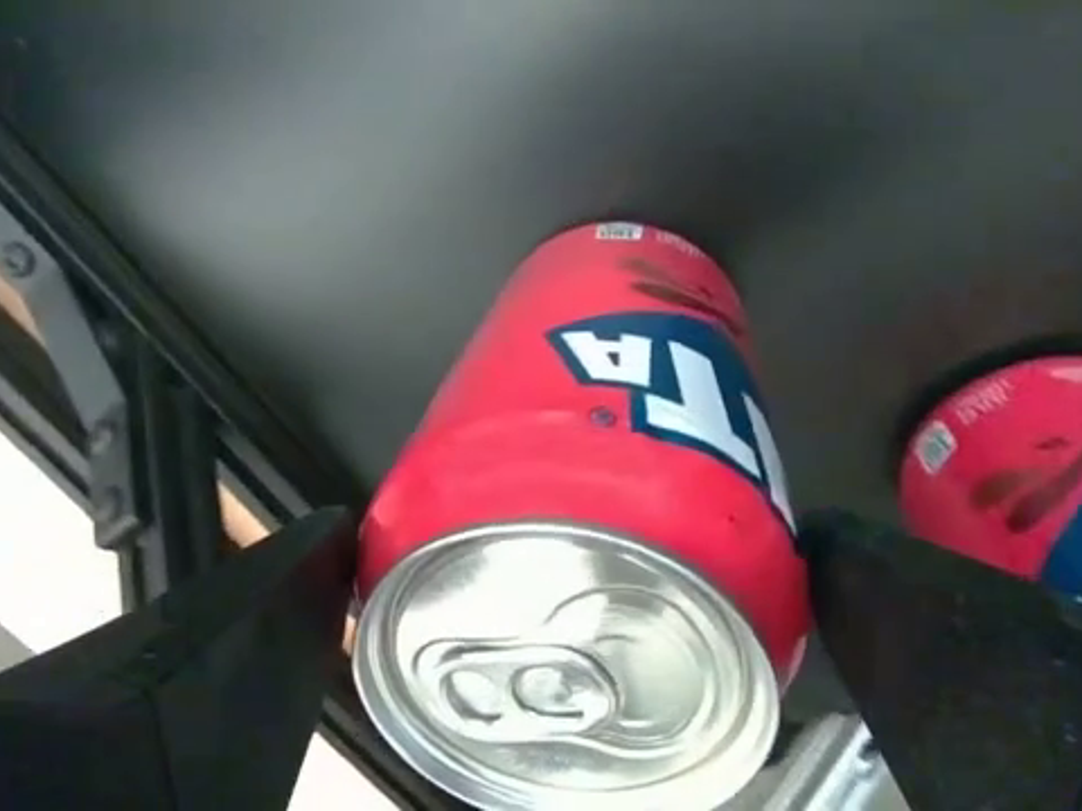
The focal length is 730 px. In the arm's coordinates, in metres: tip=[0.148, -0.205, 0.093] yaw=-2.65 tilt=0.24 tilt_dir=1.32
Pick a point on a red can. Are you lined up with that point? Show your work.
Red can: pixel (593, 496)
Where the gripper would land: (574, 539)
Gap right in the image ≈ 0.003 m
Gap up in the image ≈ 0.019 m
Image right, in the arm's axes = (cos(yaw), sin(yaw)) = (cos(-2.65), sin(-2.65)) = (-0.882, -0.472)
Image up, in the arm's axes = (-sin(yaw), cos(yaw)) = (0.472, -0.882)
Move = gap right * image right + gap up * image up = 0.003 * (-0.882, -0.472) + 0.019 * (0.472, -0.882) = (0.006, -0.018) m
Goal = tip + move = (0.148, -0.205) + (0.006, -0.018) = (0.154, -0.223) m
Length of the move = sqrt(0.006^2 + (-0.018)^2) = 0.019 m
Lined up (within 0.02 m)? 0.019 < 0.02, so yes
